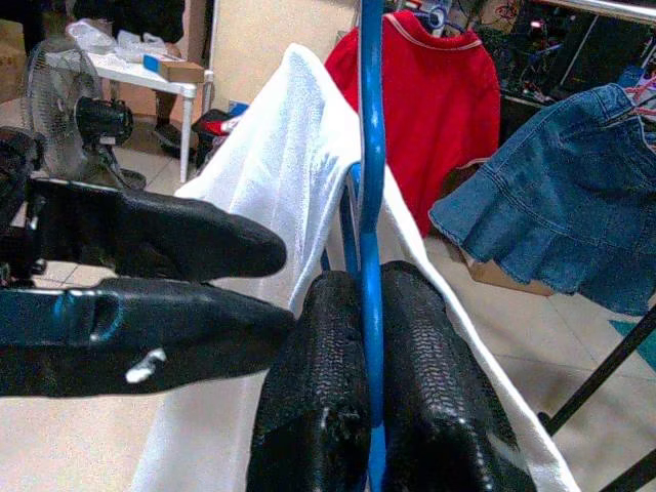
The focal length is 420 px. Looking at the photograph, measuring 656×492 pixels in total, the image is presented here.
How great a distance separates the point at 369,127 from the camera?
0.08 m

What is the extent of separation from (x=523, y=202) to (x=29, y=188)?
0.69m

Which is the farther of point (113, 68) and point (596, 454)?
point (113, 68)

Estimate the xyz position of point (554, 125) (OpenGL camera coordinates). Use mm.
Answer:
(345, 172, -625)

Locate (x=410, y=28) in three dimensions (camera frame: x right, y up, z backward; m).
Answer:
(0.161, 0.408, -0.799)

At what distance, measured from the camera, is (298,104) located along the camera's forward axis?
204 mm

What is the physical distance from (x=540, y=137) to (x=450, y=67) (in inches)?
11.56

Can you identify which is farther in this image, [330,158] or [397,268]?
[330,158]

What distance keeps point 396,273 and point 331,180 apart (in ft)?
0.18

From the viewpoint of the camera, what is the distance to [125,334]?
86 millimetres

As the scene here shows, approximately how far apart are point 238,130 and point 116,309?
178 millimetres

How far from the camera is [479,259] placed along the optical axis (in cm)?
70.3

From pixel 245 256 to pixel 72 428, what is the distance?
86.1 centimetres

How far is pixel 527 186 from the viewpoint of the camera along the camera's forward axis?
2.182 ft

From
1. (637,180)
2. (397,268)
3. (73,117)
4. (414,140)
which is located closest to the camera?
(397,268)

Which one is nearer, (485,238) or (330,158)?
(330,158)

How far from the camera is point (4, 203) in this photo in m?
0.12

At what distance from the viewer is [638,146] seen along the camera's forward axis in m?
0.59

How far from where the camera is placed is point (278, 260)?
0.516 feet

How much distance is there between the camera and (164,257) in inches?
5.94

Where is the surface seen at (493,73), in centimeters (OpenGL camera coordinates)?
(34.7, 34.5, -85.8)

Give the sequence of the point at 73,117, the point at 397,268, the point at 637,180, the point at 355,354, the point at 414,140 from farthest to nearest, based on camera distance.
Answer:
1. the point at 73,117
2. the point at 414,140
3. the point at 637,180
4. the point at 397,268
5. the point at 355,354

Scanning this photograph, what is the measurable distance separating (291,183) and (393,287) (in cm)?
13.4
